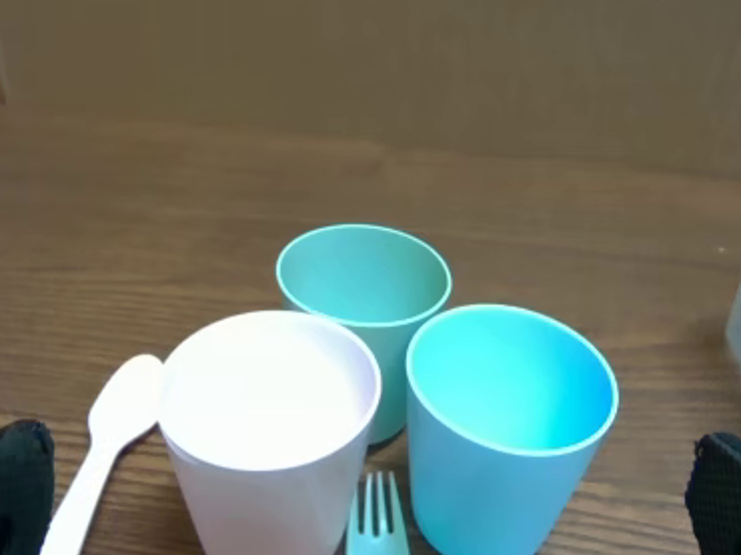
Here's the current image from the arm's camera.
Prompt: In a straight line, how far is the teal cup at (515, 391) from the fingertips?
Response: 19.6 cm.

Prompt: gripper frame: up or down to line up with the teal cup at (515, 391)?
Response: Down.

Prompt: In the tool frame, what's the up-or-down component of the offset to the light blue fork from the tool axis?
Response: Down: 15.6 cm.

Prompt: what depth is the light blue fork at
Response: 25.5 cm.

